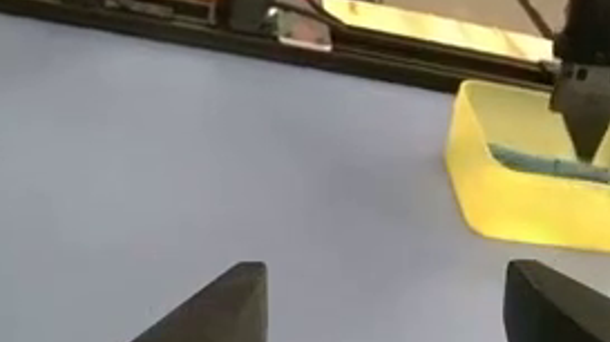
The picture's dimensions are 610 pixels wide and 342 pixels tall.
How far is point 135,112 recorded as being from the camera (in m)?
0.553

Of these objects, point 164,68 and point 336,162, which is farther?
point 164,68

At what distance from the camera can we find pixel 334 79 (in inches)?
26.14

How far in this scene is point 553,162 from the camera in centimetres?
57.8

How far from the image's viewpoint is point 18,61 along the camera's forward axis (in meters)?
0.574

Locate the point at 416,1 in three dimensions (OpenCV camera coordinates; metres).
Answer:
(0.461, -0.696, 2.969)

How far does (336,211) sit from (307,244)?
0.044m

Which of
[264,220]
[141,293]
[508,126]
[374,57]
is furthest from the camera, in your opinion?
[374,57]

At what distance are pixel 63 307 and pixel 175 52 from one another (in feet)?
0.990

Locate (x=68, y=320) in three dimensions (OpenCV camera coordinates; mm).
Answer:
(-126, 80, 391)

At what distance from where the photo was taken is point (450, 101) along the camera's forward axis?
68.2 cm

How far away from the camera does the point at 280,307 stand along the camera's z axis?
1.413 ft

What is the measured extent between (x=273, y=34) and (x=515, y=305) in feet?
1.927

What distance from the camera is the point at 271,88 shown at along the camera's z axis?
629 millimetres

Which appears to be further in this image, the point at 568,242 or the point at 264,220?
the point at 568,242

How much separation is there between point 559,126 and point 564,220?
122mm

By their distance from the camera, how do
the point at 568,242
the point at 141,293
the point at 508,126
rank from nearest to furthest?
the point at 141,293
the point at 568,242
the point at 508,126

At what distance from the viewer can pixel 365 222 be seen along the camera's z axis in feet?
1.678

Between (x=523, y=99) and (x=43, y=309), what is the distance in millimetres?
400

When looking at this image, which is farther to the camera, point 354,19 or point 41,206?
point 354,19

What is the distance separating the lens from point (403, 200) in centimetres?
54.3

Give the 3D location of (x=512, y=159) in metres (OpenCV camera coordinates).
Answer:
(0.168, -0.009, 0.580)

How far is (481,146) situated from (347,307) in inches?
6.28
